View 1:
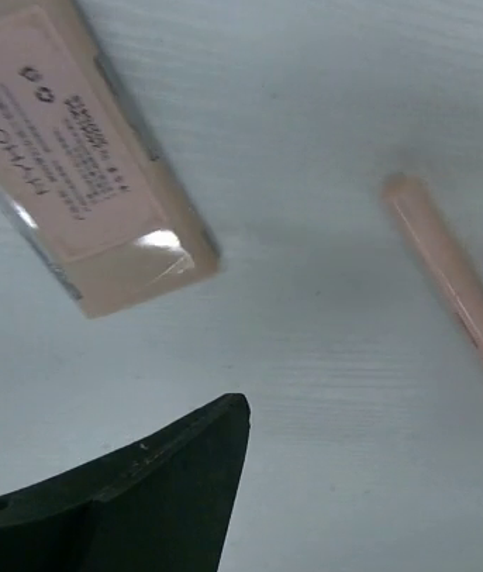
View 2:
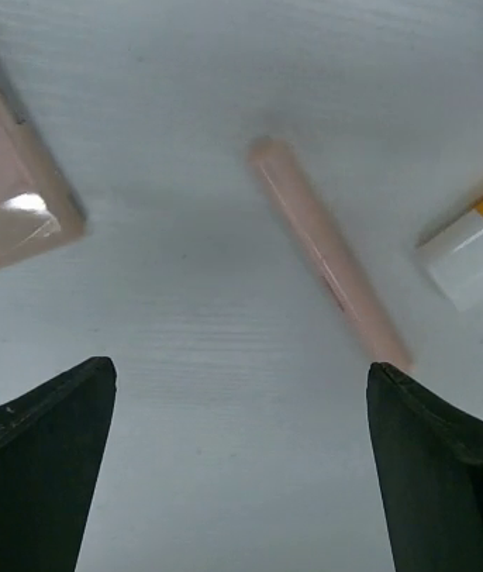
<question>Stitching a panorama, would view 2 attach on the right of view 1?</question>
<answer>Yes.</answer>
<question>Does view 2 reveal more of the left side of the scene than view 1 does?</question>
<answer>No.</answer>
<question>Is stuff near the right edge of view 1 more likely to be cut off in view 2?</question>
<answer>No.</answer>
